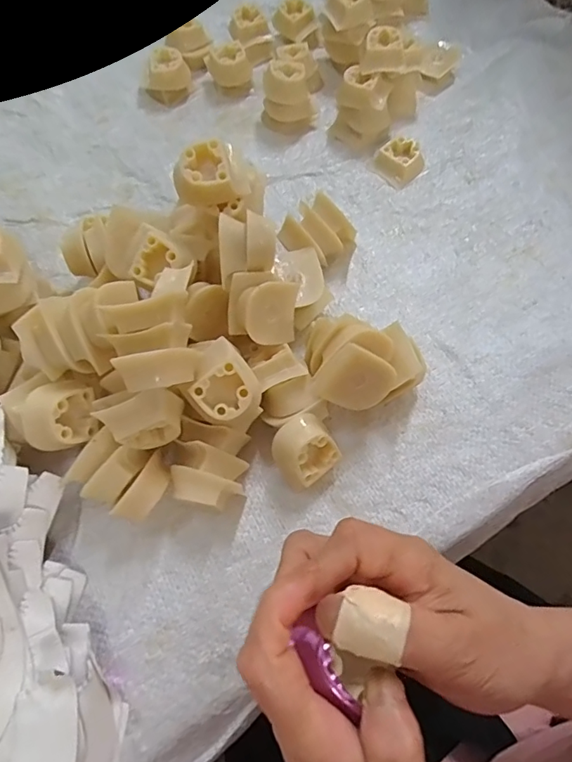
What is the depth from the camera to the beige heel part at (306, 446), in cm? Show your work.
Edges: (285, 422), (323, 476)
True size across the line of sight ≈ 4.1 cm
Apparent size = √((323 − 285)² + (476 − 422)²) = 66 px
Focal length ≈ 480 px
Distance from the camera = focal length × true size / apparent size = 480 × 4.1 / 66 = 29.8 cm
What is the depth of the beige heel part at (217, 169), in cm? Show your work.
Edges: (173, 177), (247, 177)
True size across the line of sight ≈ 4.8 cm
Apparent size = 247 − 173 = 74 px
Distance from the camera = focal length × true size / apparent size = 480 × 4.8 / 74 = 31.1 cm
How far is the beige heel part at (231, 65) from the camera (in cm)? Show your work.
Edges: (219, 45), (242, 95)
True size across the line of sight ≈ 5.3 cm
Apparent size = √((242 − 219)² + (95 − 45)²) = 55 px
Distance from the camera = focal length × true size / apparent size = 480 × 5.3 / 55 = 46.3 cm
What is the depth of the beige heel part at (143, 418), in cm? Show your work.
Edges: (109, 432), (183, 401)
True size across the line of sight ≈ 4.4 cm
Apparent size = √((183 − 109)² + (432 − 401)²) = 80 px
Distance from the camera = focal length × true size / apparent size = 480 × 4.4 / 80 = 26.4 cm
